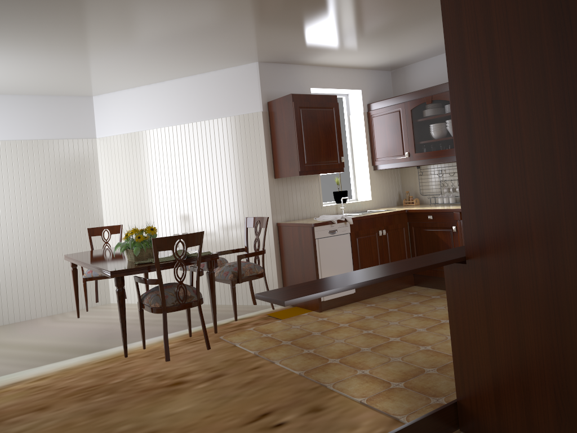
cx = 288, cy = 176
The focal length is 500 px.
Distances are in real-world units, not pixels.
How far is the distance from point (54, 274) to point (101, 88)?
83.9 inches

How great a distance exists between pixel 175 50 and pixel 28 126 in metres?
2.28

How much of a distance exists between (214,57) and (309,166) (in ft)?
4.47

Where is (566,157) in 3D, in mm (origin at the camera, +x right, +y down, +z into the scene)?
(992, -70, 1780)

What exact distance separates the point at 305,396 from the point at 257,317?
186 centimetres

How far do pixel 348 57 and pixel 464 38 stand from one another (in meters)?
3.15

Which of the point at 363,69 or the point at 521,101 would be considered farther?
the point at 363,69

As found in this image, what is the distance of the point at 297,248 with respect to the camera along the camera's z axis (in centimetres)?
474

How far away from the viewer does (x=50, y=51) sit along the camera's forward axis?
406 centimetres

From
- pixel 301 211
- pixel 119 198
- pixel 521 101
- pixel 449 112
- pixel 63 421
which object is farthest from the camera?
pixel 119 198

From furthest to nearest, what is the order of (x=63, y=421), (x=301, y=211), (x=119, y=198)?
1. (x=119, y=198)
2. (x=301, y=211)
3. (x=63, y=421)

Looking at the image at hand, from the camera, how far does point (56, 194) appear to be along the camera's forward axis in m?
5.61

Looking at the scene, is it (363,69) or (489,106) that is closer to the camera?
(489,106)

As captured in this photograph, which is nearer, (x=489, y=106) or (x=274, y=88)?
(x=489, y=106)

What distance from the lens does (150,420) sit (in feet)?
8.76

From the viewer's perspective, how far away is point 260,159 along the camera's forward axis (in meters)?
5.02

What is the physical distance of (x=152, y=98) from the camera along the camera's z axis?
219 inches

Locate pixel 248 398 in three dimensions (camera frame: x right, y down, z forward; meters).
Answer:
(-0.23, 1.26, 2.83)

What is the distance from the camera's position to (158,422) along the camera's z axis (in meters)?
2.64

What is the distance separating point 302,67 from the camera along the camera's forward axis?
17.5 feet

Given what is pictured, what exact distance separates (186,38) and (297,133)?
132cm

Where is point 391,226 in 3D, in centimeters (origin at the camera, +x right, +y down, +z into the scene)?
(106, 51, 509)

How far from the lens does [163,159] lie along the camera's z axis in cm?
551
